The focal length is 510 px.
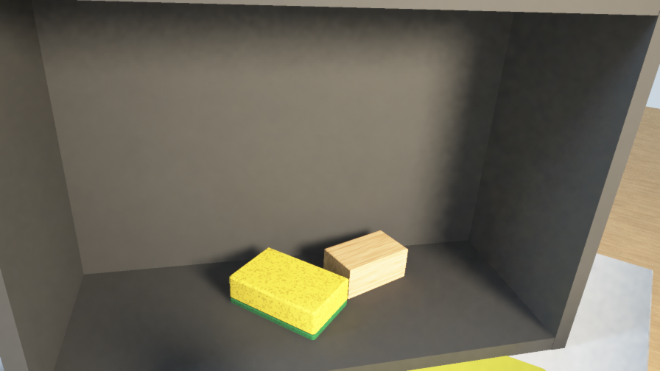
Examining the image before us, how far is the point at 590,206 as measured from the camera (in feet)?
1.447

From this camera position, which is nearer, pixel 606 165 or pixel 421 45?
pixel 606 165

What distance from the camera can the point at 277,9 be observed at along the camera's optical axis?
1.558 feet

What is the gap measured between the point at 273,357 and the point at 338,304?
0.277 feet

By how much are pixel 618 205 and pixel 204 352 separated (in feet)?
8.350

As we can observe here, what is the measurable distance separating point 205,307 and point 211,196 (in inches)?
4.50

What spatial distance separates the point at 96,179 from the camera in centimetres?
50.5

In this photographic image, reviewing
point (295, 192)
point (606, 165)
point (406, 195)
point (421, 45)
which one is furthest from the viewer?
point (406, 195)

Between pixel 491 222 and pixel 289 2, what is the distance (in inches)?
15.50

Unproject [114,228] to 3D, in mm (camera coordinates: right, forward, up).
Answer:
(-225, 532, -45)

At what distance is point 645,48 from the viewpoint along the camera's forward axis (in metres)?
0.377

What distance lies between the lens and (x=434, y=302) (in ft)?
1.760

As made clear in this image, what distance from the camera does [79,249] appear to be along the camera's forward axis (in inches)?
21.00

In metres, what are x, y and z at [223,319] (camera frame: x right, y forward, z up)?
(-0.103, 0.496, -0.130)

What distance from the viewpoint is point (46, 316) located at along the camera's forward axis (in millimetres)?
417

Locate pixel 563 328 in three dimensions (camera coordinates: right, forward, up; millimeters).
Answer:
(226, 493, -138)

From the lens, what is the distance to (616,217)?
2.376 meters

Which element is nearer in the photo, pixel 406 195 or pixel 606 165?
pixel 606 165

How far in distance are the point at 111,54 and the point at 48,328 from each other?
24.2cm

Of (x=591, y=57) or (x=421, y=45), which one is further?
(x=421, y=45)

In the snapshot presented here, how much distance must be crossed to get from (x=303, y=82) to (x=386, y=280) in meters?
0.230

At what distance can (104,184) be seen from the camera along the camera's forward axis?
0.509 metres

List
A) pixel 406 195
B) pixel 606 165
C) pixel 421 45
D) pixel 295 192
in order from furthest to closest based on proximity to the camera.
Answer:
pixel 406 195
pixel 295 192
pixel 421 45
pixel 606 165
